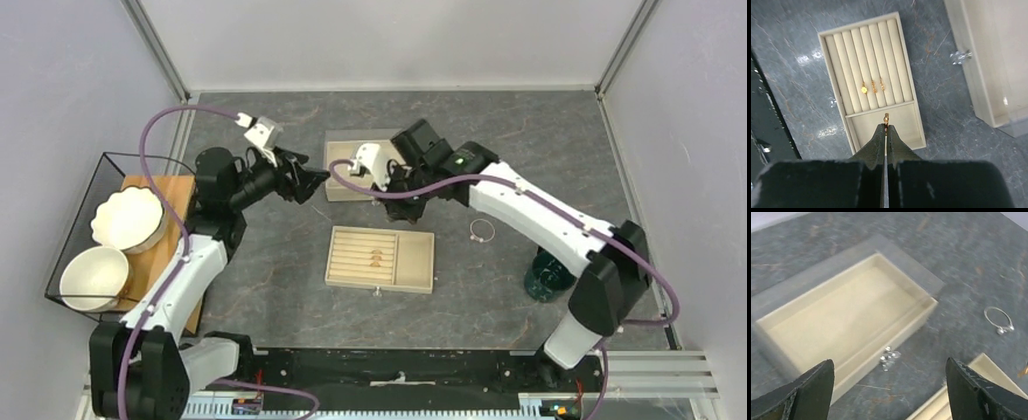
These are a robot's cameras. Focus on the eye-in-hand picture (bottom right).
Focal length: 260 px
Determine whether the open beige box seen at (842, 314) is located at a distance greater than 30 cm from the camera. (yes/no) Yes
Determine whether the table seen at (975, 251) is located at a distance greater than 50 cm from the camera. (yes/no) Yes
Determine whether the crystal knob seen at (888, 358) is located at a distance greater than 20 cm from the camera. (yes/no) Yes
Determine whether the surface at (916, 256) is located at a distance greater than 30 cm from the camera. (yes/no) Yes
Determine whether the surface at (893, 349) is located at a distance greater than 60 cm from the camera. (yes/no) No
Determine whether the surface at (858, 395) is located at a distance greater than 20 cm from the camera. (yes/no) Yes
